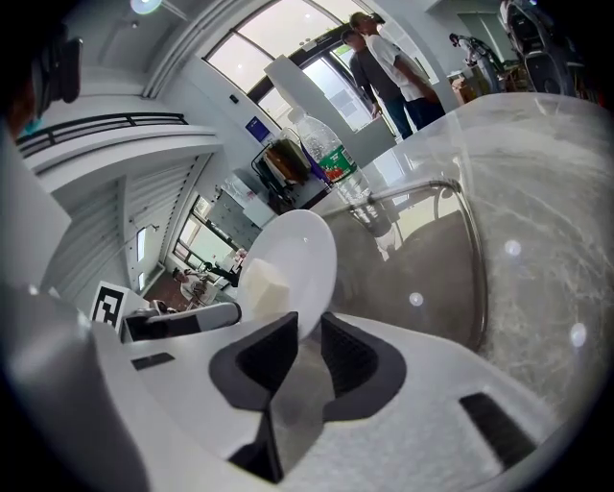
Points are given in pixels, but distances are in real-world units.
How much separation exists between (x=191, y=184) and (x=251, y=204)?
1826mm

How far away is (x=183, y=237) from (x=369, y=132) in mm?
5645

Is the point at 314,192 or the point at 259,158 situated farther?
the point at 314,192

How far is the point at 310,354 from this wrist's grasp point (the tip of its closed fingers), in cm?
9.0

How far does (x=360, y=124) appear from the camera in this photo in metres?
2.429

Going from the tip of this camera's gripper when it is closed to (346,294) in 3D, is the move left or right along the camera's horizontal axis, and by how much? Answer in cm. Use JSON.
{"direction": "right", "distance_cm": 5.5}

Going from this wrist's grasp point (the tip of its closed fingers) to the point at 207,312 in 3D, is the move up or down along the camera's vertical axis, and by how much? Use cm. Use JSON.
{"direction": "down", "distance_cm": 2.5}

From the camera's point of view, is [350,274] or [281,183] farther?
[281,183]

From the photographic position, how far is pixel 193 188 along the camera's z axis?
2909 millimetres

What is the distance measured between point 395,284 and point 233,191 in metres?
3.030

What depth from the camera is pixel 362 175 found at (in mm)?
276

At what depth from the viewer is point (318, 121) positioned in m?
0.229

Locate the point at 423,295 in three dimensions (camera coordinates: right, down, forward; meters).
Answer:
(0.105, 0.051, 0.107)

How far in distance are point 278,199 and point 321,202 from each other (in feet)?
7.775

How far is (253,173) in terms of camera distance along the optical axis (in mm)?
2778

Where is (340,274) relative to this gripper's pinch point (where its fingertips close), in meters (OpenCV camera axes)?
(0.052, -0.004, 0.096)

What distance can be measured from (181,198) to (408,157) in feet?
14.704

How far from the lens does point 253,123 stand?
224.0cm

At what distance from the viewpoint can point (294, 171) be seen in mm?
2427

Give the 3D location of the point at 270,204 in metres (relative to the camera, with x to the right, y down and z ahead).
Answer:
(-0.751, -0.700, 2.720)

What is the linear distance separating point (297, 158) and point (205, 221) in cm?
323.9

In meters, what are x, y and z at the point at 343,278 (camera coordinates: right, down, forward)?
(0.049, 0.053, 0.193)

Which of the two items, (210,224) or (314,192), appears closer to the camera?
(314,192)

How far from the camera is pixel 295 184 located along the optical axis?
2759 mm

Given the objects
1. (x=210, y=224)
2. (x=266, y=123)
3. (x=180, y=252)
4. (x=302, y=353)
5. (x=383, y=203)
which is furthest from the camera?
(x=180, y=252)

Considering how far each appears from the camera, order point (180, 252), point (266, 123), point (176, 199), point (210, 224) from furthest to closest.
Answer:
1. point (180, 252)
2. point (210, 224)
3. point (176, 199)
4. point (266, 123)

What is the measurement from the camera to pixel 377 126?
3.928 feet
